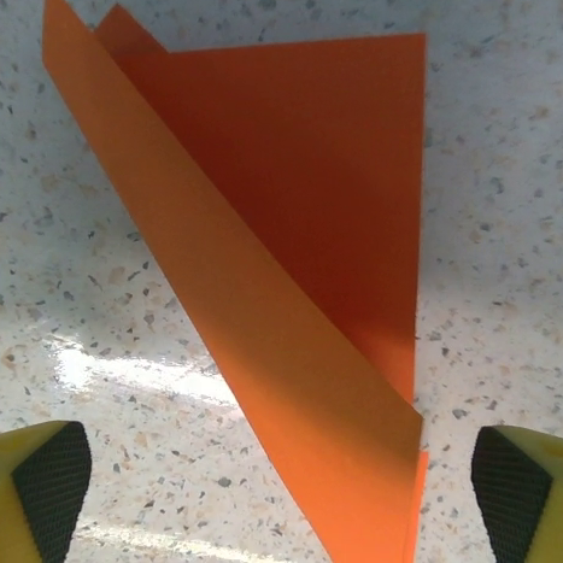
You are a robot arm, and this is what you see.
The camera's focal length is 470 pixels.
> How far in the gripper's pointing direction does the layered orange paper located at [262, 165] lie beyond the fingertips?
3.5 cm
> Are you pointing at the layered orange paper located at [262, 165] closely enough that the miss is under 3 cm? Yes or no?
No
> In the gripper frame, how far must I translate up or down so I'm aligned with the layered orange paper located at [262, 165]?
4.7 cm up
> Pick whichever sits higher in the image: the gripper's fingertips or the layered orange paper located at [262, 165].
The layered orange paper located at [262, 165]
